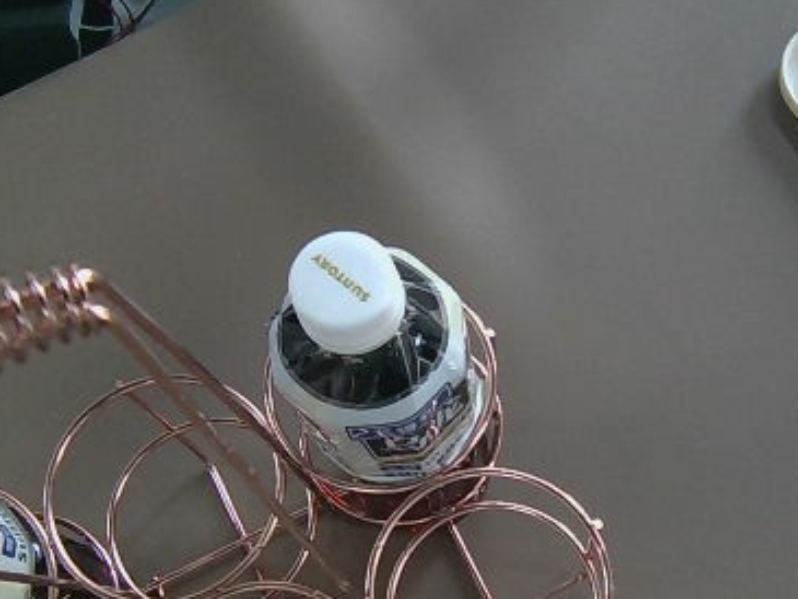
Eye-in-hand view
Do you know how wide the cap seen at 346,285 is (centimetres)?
Approximately 3.1 centimetres

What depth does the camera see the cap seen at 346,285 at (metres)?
Approximately 0.275 metres

